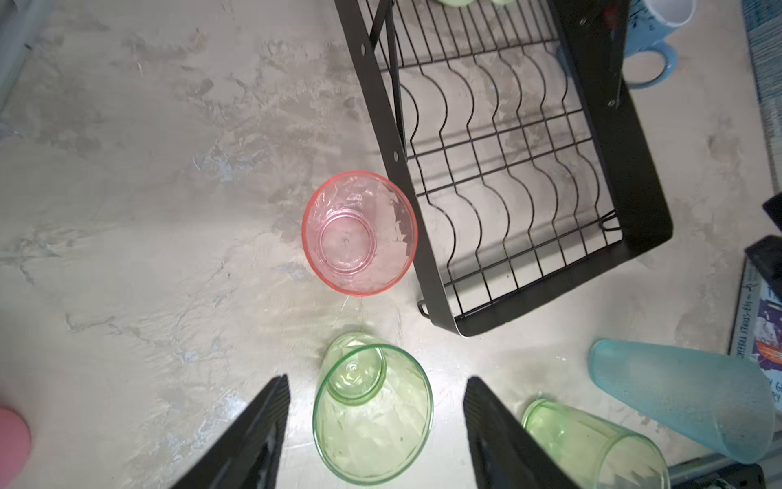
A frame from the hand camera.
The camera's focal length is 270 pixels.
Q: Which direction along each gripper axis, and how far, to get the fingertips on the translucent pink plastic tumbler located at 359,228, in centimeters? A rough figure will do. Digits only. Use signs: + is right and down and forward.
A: (-2, 3, 20)
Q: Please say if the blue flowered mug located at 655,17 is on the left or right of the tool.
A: right
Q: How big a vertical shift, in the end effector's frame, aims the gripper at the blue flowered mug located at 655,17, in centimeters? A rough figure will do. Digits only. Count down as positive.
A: -15
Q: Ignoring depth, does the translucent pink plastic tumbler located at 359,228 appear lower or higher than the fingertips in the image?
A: higher
